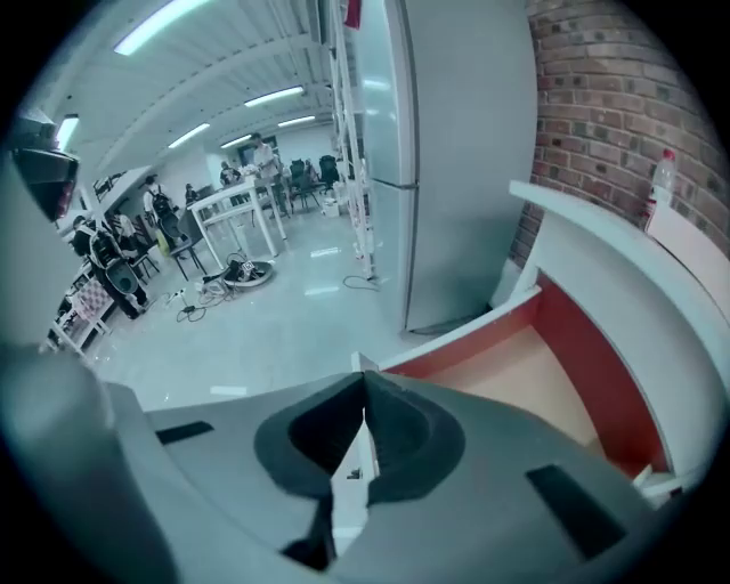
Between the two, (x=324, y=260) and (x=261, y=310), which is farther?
(x=324, y=260)

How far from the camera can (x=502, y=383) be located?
0.717 ft

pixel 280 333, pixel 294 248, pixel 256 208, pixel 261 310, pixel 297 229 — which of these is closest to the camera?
pixel 280 333

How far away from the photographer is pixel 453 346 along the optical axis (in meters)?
0.233

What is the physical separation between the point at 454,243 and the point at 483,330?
17.50 inches

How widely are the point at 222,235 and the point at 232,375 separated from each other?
341.2 centimetres

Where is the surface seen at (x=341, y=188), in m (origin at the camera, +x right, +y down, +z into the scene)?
(-0.321, -1.524, 2.390)

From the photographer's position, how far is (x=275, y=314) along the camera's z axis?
110.2 cm

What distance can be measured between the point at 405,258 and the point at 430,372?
0.393m

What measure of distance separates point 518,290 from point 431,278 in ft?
1.480

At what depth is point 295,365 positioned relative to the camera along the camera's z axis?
2.669ft

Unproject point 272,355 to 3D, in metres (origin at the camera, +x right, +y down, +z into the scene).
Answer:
(-0.505, 0.366, 0.865)

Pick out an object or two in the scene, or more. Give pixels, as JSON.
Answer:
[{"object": "drawer", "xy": [536, 375]}]

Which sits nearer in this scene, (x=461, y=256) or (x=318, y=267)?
(x=461, y=256)

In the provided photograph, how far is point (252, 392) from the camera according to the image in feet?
2.314

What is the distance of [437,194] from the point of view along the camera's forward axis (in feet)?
1.481

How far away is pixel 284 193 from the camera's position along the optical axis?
3.214 metres

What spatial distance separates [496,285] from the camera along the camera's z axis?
0.764 meters
